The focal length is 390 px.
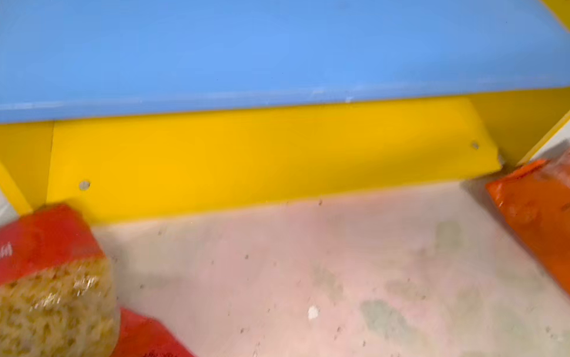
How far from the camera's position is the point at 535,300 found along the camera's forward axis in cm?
38.9

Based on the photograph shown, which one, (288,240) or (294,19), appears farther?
(288,240)

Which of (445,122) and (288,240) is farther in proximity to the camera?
(445,122)

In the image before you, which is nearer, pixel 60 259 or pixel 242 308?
pixel 60 259

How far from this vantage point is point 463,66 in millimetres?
325

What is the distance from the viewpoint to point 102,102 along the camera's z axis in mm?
244

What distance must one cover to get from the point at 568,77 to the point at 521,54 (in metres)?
0.04

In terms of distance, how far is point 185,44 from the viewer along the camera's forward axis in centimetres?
28.2

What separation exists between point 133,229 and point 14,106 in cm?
15.2

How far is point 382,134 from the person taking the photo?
0.45 meters

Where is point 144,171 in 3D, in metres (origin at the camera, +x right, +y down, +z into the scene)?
(-0.136, -0.006, 0.377)

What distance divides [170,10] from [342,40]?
5.36 inches

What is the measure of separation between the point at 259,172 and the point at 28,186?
20.0 cm

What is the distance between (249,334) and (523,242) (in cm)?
29.4

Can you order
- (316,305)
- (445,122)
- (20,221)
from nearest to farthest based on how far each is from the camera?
(20,221), (316,305), (445,122)

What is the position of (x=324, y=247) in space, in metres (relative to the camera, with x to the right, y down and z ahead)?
(0.037, 0.062, 0.380)

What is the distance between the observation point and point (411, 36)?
0.34 m

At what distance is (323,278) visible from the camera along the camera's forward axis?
363 mm

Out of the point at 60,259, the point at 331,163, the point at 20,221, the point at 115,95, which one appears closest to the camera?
the point at 115,95

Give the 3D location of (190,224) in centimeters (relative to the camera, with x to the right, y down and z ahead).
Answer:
(-8.9, 4.0, 36.9)

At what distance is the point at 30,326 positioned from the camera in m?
0.25

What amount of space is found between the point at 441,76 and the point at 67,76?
270 mm

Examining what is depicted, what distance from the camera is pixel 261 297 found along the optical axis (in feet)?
1.13
